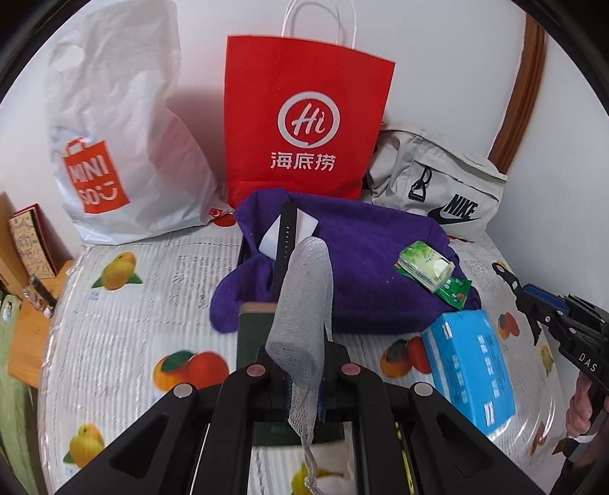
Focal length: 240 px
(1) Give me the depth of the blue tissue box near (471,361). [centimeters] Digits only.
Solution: 18.2
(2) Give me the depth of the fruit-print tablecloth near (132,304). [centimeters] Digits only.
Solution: 22.4
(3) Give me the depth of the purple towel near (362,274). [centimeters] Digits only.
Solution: 31.3
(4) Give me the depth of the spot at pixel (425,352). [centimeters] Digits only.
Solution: 24.7
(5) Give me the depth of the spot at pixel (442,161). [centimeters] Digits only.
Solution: 34.0
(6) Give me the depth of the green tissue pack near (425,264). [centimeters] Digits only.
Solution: 29.5
